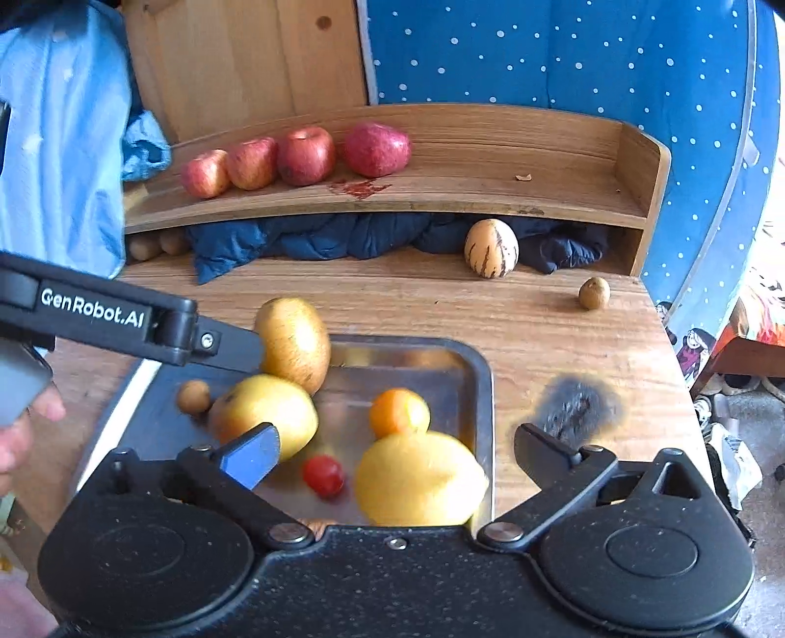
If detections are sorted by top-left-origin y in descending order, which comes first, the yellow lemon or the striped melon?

the yellow lemon

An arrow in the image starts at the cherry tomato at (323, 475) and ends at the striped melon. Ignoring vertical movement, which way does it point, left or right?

right

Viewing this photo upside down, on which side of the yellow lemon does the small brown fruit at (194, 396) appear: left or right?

right

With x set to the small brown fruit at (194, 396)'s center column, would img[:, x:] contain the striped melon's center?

yes

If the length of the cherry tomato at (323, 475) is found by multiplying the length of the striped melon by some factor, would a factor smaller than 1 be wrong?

no

